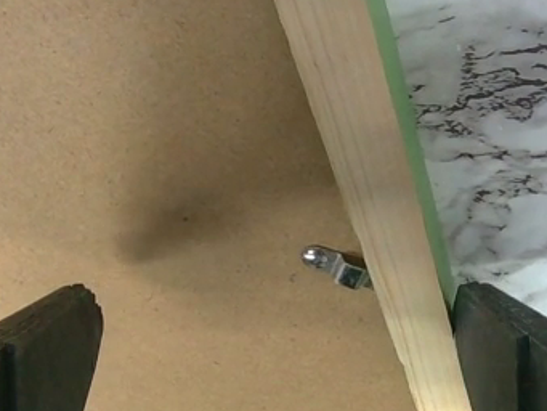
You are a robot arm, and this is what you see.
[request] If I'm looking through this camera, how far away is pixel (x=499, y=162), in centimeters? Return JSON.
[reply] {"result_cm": 13.9}
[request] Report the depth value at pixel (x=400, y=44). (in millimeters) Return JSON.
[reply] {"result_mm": 126}
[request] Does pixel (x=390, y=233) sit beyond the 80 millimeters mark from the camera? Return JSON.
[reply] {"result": true}
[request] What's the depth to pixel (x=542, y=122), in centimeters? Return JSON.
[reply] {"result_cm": 13.0}
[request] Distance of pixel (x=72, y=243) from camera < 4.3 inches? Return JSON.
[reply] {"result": false}
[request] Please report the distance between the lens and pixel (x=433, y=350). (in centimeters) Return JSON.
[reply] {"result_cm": 15.2}
